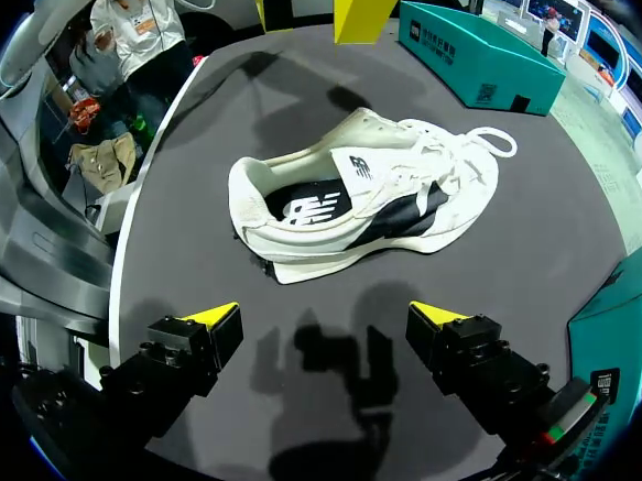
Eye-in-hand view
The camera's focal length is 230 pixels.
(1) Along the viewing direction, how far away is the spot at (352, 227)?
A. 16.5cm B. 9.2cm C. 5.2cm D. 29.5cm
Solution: A. 16.5cm
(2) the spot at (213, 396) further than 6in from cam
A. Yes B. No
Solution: A. Yes
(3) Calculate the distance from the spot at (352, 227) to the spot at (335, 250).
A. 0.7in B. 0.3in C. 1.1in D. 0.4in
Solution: C. 1.1in
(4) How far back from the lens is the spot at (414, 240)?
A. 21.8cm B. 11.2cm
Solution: A. 21.8cm
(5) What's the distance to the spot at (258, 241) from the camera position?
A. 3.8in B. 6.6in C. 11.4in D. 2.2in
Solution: B. 6.6in
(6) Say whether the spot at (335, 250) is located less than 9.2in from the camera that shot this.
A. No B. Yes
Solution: B. Yes
